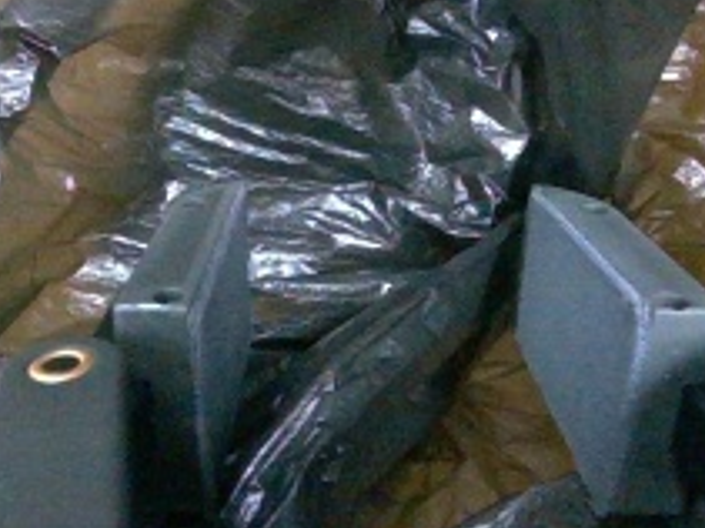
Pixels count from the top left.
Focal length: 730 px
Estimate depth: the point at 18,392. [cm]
approximately 6.4 centimetres
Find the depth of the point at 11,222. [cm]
approximately 9.4 centimetres
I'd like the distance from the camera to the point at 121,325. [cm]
approximately 7.1 centimetres
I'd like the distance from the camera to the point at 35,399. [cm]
approximately 6.3 centimetres
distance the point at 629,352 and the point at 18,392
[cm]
approximately 5.9 centimetres
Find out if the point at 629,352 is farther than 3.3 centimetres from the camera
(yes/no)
yes
